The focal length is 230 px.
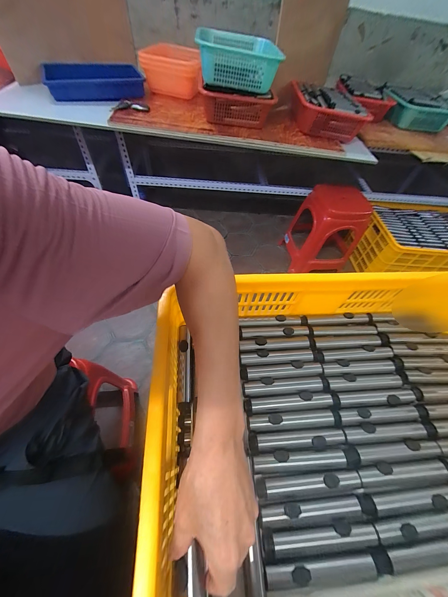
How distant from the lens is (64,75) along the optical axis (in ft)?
2.874

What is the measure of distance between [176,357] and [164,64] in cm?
115.0

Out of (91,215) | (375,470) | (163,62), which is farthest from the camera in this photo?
(163,62)

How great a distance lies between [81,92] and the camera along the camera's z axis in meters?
0.889

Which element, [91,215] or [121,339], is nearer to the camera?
[91,215]

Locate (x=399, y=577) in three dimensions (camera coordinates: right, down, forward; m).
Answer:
(0.220, 0.350, 0.282)

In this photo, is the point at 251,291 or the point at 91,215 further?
the point at 251,291

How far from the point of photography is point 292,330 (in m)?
0.460

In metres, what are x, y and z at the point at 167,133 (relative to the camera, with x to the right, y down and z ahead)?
(-0.205, -0.597, 0.816)

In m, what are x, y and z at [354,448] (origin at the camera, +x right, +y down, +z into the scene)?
(0.204, 0.235, 0.353)

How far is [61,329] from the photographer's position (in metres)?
0.225

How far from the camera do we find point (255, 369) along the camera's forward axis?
41.6 centimetres

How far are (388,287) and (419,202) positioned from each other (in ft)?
4.522

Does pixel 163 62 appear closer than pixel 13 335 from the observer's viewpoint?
No

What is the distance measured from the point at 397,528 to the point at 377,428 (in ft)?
0.392

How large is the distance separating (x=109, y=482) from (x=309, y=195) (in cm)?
137.0

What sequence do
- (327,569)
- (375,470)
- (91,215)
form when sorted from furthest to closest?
(375,470) → (327,569) → (91,215)

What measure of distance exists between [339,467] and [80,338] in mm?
1053

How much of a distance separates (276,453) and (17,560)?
2.907 feet

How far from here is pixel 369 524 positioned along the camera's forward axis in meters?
0.308

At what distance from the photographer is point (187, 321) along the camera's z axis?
267 mm

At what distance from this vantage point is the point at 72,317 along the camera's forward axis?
0.730ft

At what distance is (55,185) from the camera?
0.166 metres
